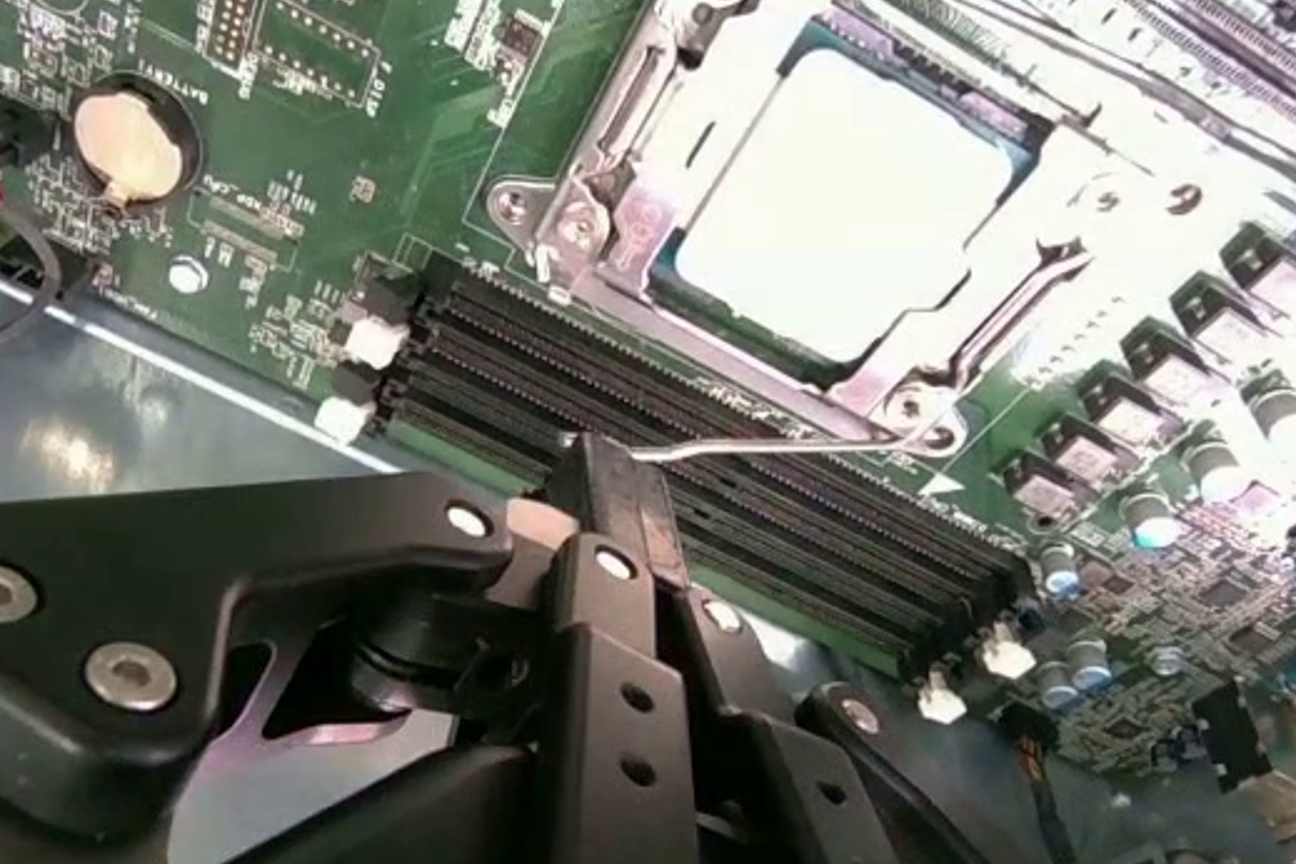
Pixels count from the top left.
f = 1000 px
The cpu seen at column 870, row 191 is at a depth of 15.7 cm.
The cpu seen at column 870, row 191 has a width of 4.2 cm.
